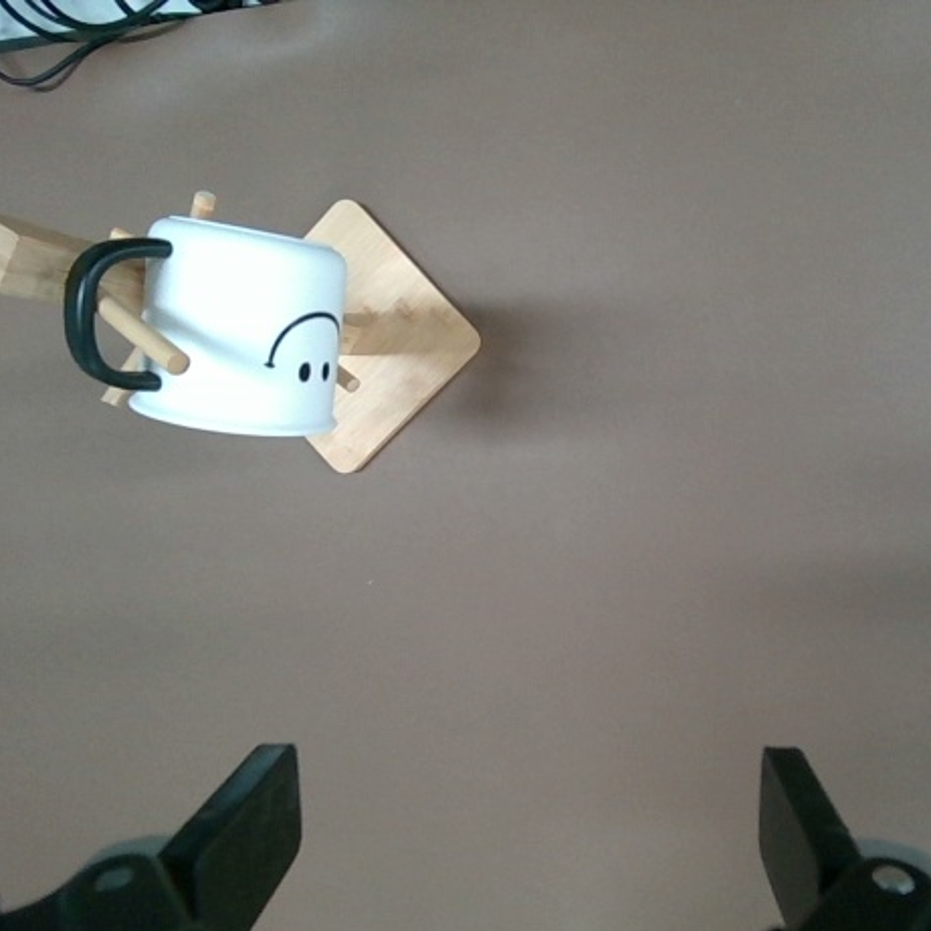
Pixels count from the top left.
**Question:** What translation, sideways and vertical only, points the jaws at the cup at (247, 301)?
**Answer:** 13.4 centimetres left, then 12.9 centimetres up.

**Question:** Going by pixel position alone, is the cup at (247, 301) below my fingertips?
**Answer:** No.

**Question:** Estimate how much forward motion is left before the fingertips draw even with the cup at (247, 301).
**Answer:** 18.5 centimetres.

